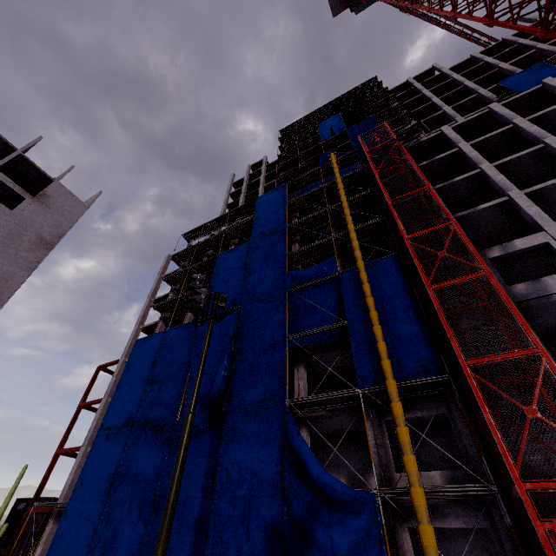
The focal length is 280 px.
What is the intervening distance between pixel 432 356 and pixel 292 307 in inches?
367

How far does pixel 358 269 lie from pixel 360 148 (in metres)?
25.2

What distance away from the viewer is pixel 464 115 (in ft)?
120

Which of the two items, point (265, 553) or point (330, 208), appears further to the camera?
point (330, 208)

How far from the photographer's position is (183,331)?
2355cm

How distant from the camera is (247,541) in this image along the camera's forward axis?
1199 centimetres

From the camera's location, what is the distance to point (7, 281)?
83.1 ft

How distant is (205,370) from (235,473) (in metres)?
6.82

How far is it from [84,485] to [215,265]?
18.8 metres

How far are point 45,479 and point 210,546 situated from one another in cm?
2063

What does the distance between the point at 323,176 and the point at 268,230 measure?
385 inches

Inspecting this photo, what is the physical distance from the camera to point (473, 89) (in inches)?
1396

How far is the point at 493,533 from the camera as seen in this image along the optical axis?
10.1 m

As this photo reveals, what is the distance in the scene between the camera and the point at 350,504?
35.8 ft

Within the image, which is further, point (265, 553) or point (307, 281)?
point (307, 281)

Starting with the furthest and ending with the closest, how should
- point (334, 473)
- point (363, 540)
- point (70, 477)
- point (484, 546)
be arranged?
point (70, 477) → point (334, 473) → point (484, 546) → point (363, 540)

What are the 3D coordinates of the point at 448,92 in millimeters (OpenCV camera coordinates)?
(25388, -27584, 41344)

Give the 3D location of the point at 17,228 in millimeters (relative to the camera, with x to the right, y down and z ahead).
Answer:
(-25621, -4833, 27375)

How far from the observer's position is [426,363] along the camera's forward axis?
12922 mm

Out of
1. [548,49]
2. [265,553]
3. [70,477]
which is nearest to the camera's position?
[265,553]

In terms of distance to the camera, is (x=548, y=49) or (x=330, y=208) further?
(x=548, y=49)

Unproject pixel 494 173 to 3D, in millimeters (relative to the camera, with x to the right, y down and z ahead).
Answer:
(15691, -7578, 20125)

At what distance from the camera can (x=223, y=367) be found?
18266 mm
